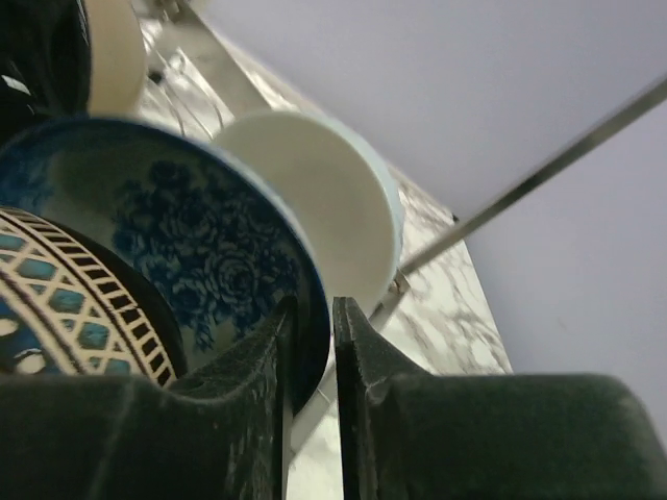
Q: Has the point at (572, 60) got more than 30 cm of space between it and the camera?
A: Yes.
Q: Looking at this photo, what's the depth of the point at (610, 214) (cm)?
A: 57.3
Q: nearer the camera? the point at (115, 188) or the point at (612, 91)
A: point at (115, 188)
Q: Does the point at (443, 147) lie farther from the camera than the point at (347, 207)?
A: Yes.
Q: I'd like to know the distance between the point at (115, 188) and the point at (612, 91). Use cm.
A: 70.1
